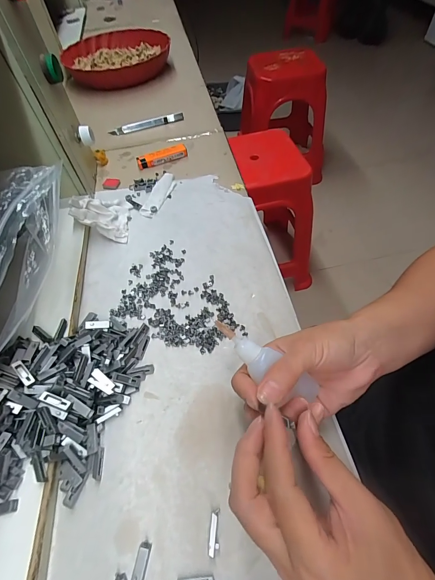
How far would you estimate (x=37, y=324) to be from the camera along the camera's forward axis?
0.979 feet

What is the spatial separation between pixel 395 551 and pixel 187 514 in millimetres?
135

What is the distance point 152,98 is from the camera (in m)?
0.657

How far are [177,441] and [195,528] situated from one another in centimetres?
5.9

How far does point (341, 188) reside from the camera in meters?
1.615

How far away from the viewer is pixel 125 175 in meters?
0.473

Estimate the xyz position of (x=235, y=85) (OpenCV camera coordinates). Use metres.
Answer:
(0.108, -1.262, 1.863)

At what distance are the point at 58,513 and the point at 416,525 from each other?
298 millimetres

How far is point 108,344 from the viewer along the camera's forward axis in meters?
0.289

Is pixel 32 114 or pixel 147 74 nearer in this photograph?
pixel 32 114

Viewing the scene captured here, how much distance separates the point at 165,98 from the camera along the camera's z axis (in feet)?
2.161

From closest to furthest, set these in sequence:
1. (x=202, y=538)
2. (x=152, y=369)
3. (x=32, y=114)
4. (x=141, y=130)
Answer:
(x=202, y=538)
(x=152, y=369)
(x=32, y=114)
(x=141, y=130)

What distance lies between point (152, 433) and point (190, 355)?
7.5cm

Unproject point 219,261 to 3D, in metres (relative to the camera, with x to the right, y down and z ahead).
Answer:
(0.002, -0.034, 0.357)

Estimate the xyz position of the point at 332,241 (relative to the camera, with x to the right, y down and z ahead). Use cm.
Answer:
(50.1, -21.1, 132.0)

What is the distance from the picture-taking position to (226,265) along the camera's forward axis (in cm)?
35.4

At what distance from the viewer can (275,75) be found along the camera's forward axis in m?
1.223

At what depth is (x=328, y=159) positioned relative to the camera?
1515 millimetres

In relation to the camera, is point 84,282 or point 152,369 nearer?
point 152,369

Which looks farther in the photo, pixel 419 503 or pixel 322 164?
pixel 322 164

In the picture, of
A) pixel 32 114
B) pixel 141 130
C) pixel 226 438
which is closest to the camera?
pixel 226 438

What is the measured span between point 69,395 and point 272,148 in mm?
894

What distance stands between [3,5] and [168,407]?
0.405 meters
